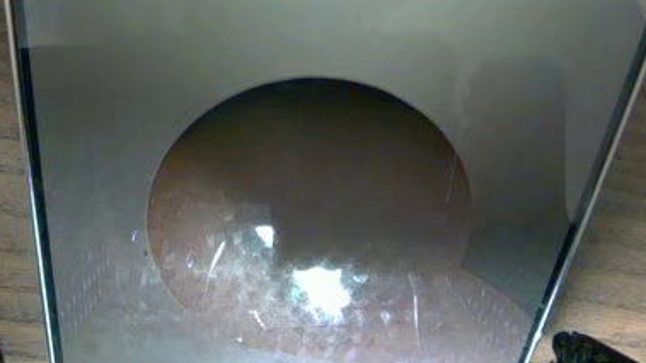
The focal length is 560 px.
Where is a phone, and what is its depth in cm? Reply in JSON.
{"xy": [336, 40], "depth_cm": 7.2}
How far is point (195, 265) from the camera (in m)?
0.087
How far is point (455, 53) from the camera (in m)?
0.074
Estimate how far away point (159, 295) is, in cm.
9.0
